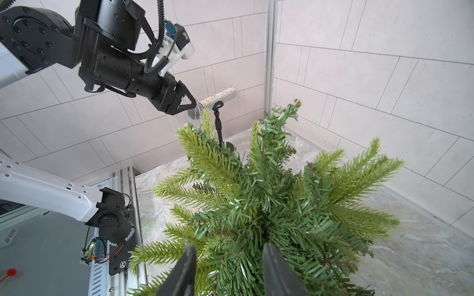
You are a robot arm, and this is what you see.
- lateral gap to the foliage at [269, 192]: Right by 39 mm
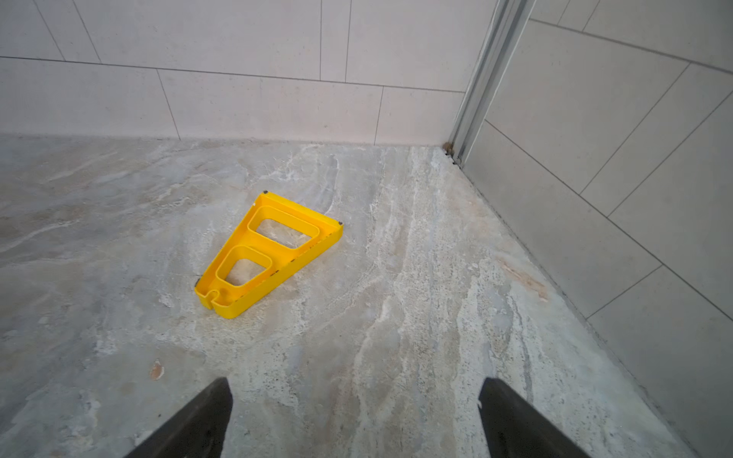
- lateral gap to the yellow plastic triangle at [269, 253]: Left by 80 mm
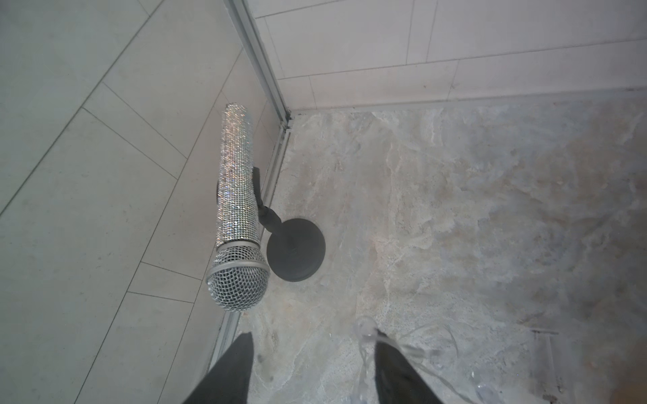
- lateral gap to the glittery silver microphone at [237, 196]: Left by 77 mm
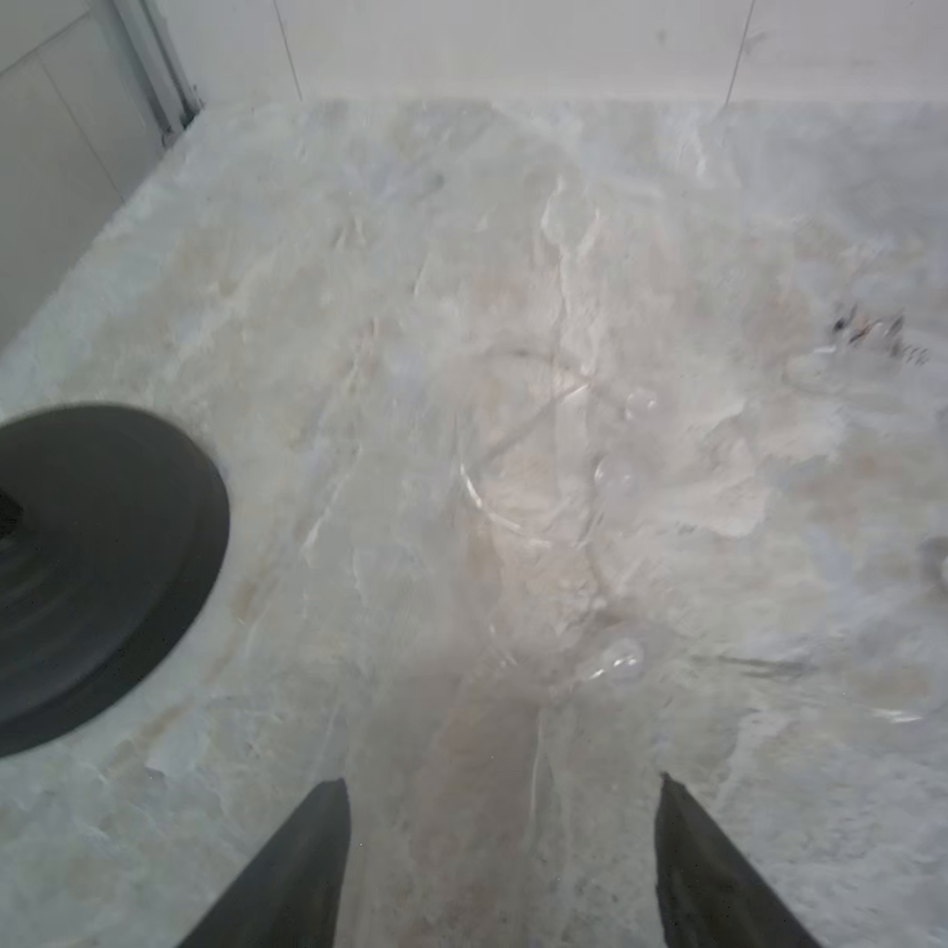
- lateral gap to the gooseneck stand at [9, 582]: Left by 149 mm
